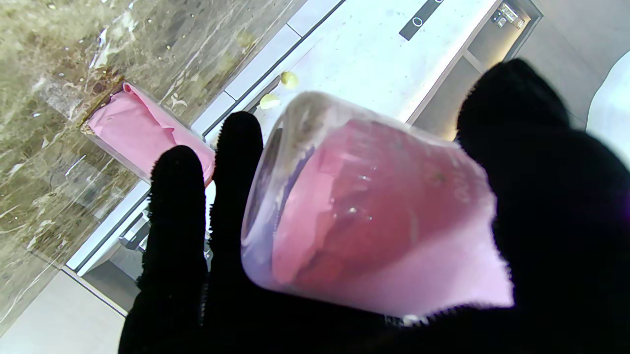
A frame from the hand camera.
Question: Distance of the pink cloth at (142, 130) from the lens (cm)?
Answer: 22.1cm.

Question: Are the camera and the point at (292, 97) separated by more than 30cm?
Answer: Yes.

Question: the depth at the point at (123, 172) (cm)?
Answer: 37.7cm.

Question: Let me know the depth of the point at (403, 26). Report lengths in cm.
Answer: 72.4cm.

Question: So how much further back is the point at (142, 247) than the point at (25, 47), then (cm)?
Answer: 43.4cm.

